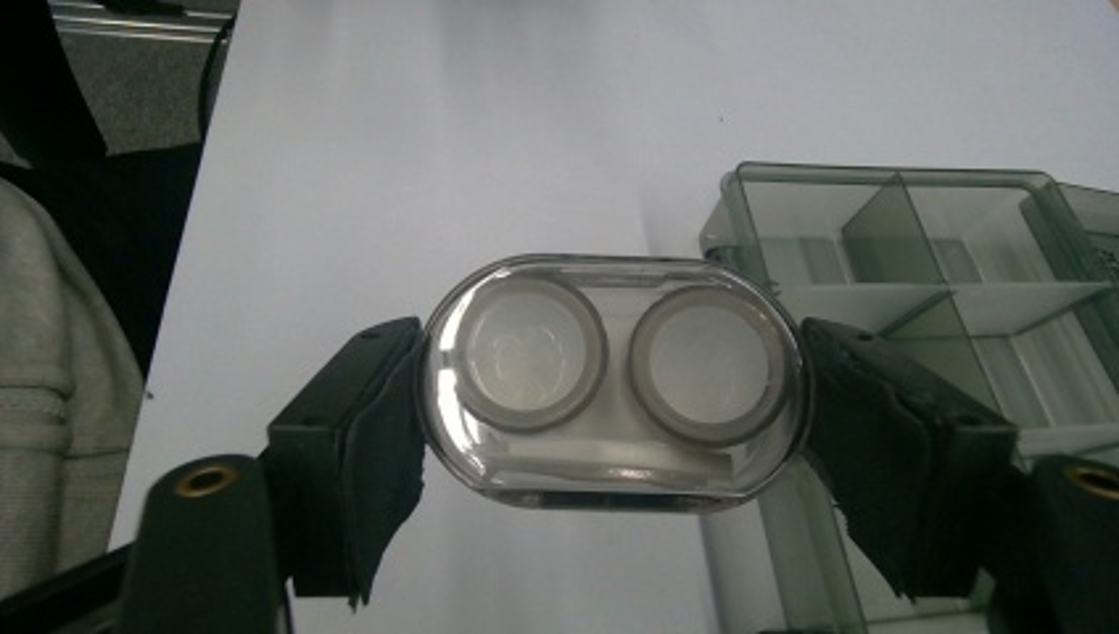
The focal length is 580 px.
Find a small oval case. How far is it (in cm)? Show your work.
Pixel: (610, 381)
Edge pixels: (426, 384), (803, 384)
Size in pixels = 803 − 426 = 377 px
True size ≈ 5.2 cm
Distance = focal length × true size / size in pixels = 580 × 5.2 / 377 = 8.0 cm
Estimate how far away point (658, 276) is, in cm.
8.2
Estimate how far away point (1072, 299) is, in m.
0.201
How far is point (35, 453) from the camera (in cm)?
18.8
